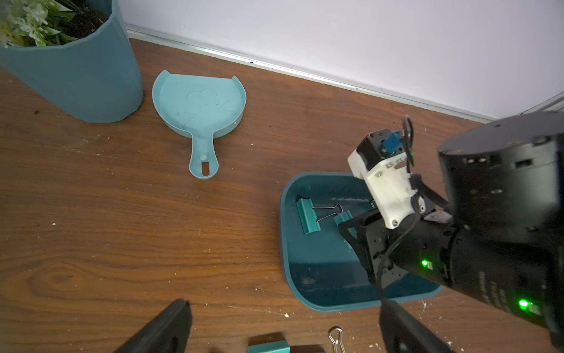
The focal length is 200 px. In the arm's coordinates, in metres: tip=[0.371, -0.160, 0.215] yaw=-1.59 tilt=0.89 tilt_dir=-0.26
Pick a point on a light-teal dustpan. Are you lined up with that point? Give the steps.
Light-teal dustpan: at (198, 103)
Going straight down, the gripper lands at: (242, 284)
Error right in the picture ≈ -0.094 m
Error up in the picture ≈ 0.265 m
Picture right, in the arm's axes = (cos(yaw), sin(yaw)) = (cos(-1.59), sin(-1.59)) = (-0.019, -1.000)
Picture up, in the arm's axes = (-sin(yaw), cos(yaw)) = (1.000, -0.019)
Move = error right × picture right + error up × picture up = -0.094 × (-0.019, -1.000) + 0.265 × (1.000, -0.019) = (0.267, 0.089) m
Target = tip + move = (0.371, -0.160) + (0.267, 0.089) = (0.638, -0.071) m
Distance to move = √(0.267² + 0.089²) = 0.281 m
Lined up (within 0.02 m)? 0.281 ≥ 0.02, so no
